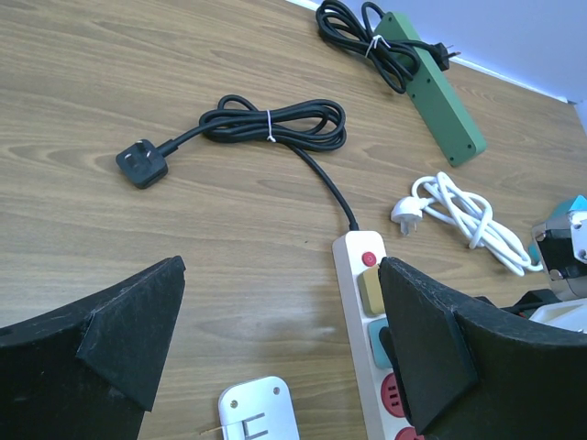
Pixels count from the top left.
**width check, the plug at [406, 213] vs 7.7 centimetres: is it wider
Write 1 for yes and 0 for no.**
0

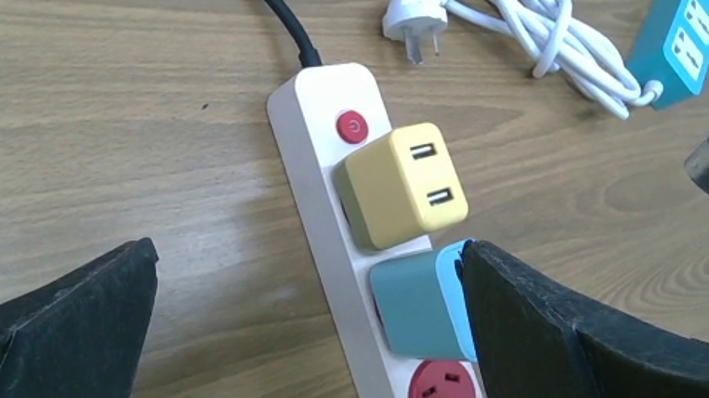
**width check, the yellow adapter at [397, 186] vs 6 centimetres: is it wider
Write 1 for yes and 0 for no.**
0

